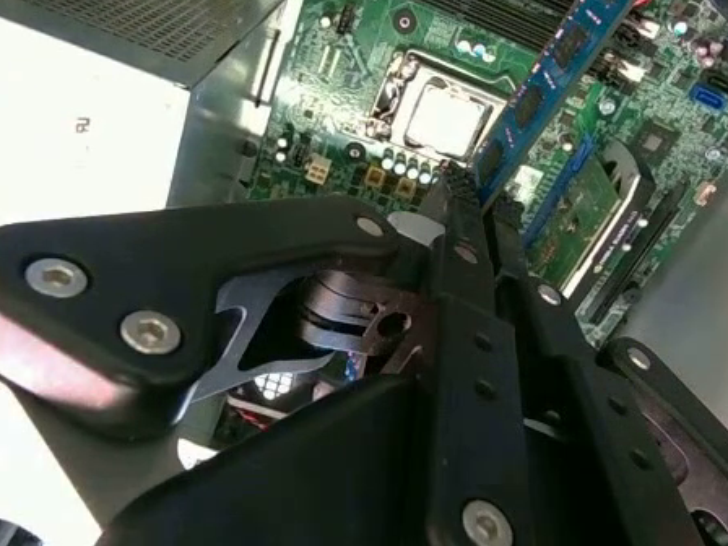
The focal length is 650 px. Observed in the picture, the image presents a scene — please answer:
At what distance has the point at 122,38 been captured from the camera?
21.0 cm

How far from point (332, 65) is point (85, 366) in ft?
0.933

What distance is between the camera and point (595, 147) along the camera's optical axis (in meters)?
0.326

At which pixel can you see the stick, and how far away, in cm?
[579,36], 15.0 cm

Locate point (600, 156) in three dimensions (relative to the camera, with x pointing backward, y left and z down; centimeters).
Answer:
(-31.7, -12.0, -5.9)

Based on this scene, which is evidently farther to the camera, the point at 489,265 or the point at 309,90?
the point at 309,90

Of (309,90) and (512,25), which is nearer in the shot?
(512,25)

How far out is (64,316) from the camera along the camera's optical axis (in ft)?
0.241

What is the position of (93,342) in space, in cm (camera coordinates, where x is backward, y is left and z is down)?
(-7.2, 2.9, 0.7)

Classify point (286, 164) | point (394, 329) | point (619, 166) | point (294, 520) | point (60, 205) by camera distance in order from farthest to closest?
1. point (286, 164)
2. point (619, 166)
3. point (60, 205)
4. point (394, 329)
5. point (294, 520)

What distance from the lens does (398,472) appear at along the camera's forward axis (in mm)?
74

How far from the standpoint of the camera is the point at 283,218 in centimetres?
10.6

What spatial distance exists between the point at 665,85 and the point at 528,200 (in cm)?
9.3

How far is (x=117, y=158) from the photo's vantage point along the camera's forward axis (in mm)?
212

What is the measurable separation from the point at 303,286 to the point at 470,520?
0.190 feet

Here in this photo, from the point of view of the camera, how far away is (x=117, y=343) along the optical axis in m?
0.073

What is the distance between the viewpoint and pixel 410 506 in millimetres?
68

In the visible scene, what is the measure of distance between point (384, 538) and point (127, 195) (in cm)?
18.1
